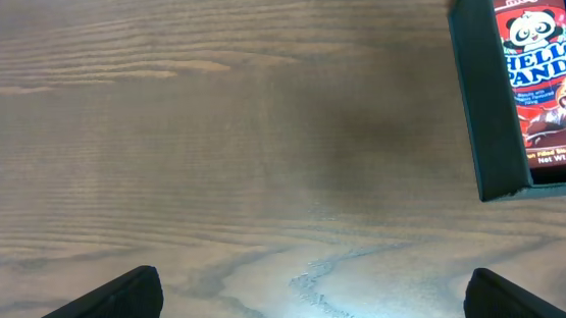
Prompt: From fingertips to the dark container at column 506, row 181, what's the distance?
Response: Right now, the dark container at column 506, row 181 is 19.3 cm from the gripper tips.

Prompt: What's the approach distance from the fingertips to the Meiji panda packet at column 563, row 137?
Response: In the pointing direction, the distance still to close between the jaws and the Meiji panda packet at column 563, row 137 is 14.2 cm.

Prompt: Quick one: lateral offset from the jaws to the Meiji panda packet at column 563, row 137?
Response: The sideways correction needed to align the end effector with the Meiji panda packet at column 563, row 137 is 17.5 cm to the right.

